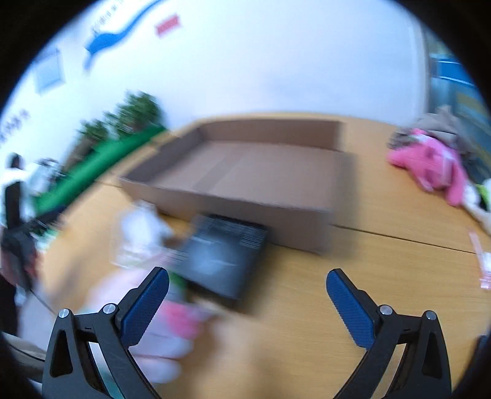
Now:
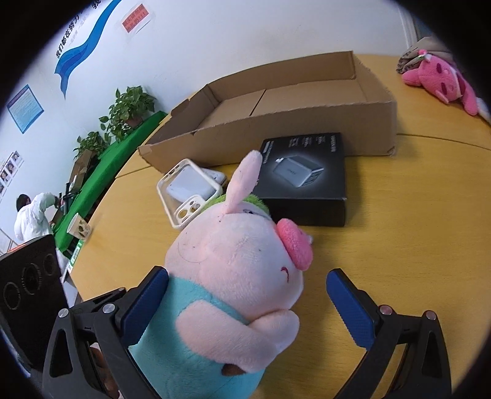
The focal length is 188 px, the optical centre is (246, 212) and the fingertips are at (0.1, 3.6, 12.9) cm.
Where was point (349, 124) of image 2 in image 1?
[281, 221]
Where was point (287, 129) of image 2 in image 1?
[229, 211]
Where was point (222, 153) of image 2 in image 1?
[177, 210]
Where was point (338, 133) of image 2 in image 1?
[270, 226]
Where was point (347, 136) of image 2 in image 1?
[278, 230]
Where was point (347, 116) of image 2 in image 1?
[280, 215]
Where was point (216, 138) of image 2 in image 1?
[172, 197]
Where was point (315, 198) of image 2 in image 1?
[215, 290]
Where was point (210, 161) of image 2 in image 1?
[168, 211]
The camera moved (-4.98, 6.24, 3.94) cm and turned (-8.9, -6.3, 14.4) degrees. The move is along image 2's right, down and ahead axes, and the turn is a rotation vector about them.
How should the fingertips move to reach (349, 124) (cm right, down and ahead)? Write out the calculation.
Match in image 1: (281, 221)
Lens distortion: too large to triangulate
Depth by eye ≈ 17.0 cm
Right of the camera ≈ 11.5 cm
Down from the camera ≈ -9.8 cm
From the fingertips = (right, down, depth) − fingertips = (11.5, -9.8, 17.0) − (0.1, 3.6, 12.9) = (11.4, -13.4, 4.1) cm
If I closed now, would that point be between the fingertips? no
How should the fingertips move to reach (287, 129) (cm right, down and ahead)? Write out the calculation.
Match in image 1: (229, 211)
Lens distortion: too large to triangulate
Depth by eye ≈ 20.2 cm
Right of the camera ≈ 4.8 cm
Down from the camera ≈ -9.8 cm
From the fingertips = (right, down, depth) − fingertips = (4.8, -9.8, 20.2) − (0.1, 3.6, 12.9) = (4.7, -13.4, 7.3) cm
If I closed now, would that point be between the fingertips? no
